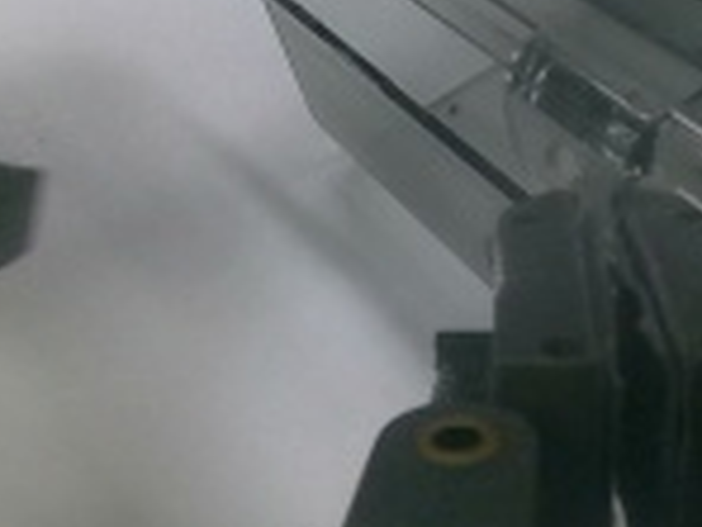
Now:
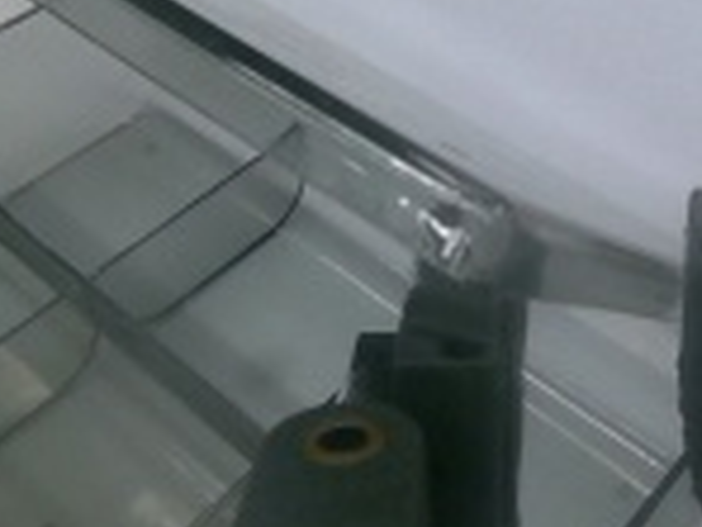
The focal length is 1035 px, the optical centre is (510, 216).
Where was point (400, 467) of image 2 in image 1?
on the gripper
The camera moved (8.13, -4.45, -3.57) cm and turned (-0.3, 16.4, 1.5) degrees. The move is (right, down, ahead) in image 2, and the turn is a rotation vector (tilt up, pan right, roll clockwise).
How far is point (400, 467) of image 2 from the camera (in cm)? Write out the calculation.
Same point in image 1: it moves with the camera, so can't triangulate
Estimated depth ≈ 6.7 cm
